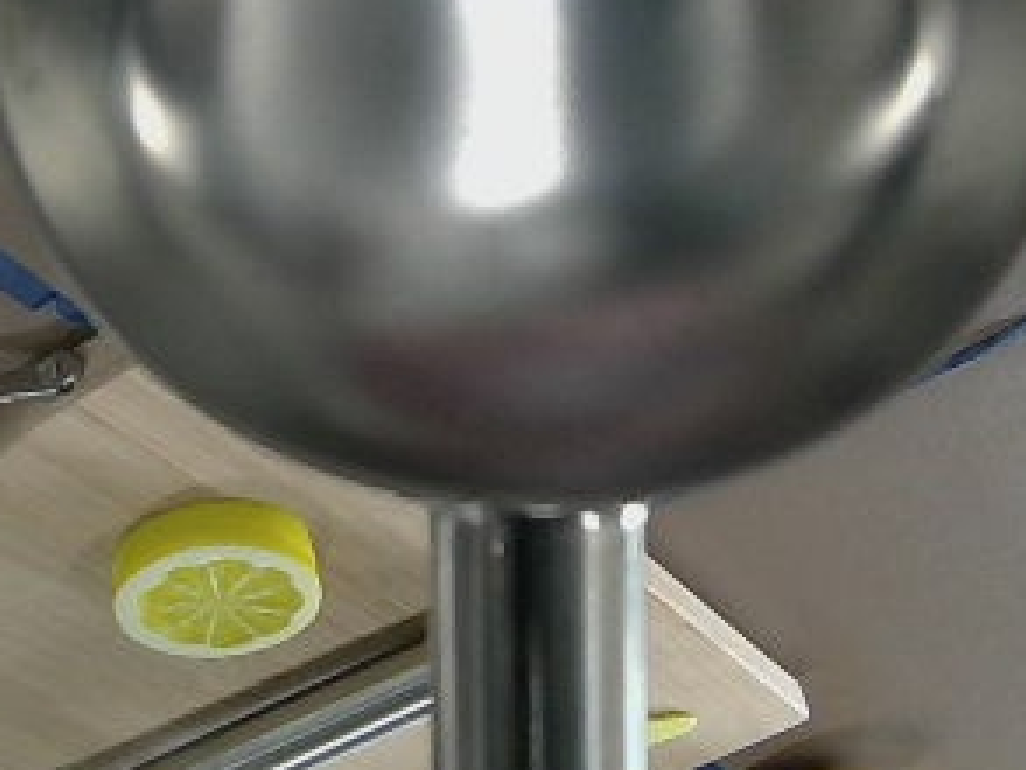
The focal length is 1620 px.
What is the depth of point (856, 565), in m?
0.56
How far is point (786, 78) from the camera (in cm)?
11.4
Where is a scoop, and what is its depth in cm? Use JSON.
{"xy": [537, 1], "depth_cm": 11.0}
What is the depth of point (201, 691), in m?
0.53
